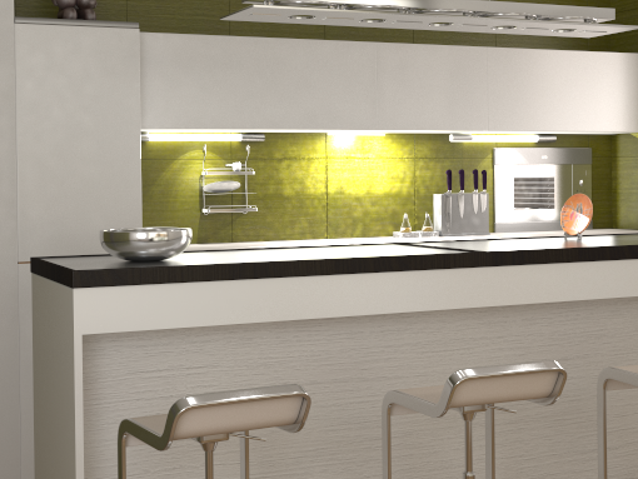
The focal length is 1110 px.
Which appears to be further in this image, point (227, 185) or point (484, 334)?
point (227, 185)

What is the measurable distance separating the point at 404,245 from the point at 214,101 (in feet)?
4.03

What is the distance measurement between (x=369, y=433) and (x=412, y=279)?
61cm

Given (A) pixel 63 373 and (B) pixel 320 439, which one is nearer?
(A) pixel 63 373

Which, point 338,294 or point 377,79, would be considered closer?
point 338,294

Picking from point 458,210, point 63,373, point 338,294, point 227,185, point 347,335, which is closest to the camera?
point 63,373

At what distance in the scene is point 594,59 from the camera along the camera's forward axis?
235 inches

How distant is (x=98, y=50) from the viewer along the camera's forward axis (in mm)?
4682

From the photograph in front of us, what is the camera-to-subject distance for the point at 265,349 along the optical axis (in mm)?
3834

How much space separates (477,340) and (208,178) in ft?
5.88

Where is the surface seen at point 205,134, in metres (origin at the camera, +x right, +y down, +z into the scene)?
(-0.55, -0.51, 5.37)

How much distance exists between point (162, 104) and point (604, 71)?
2.50m

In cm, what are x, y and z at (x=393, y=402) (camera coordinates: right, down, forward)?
(23, 50, 348)

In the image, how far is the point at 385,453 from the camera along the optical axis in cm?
354

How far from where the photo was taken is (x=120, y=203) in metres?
4.76

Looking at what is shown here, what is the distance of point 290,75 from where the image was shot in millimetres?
5214

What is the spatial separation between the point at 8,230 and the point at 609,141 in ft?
11.7

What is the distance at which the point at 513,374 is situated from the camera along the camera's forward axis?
3232 mm

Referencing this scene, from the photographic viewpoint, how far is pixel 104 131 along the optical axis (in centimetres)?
471

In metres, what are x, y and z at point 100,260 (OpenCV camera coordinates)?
(-0.75, 0.07, 3.77)

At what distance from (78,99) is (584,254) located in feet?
7.11

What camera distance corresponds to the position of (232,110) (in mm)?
5095

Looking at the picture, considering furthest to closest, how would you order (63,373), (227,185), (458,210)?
(458,210) → (227,185) → (63,373)
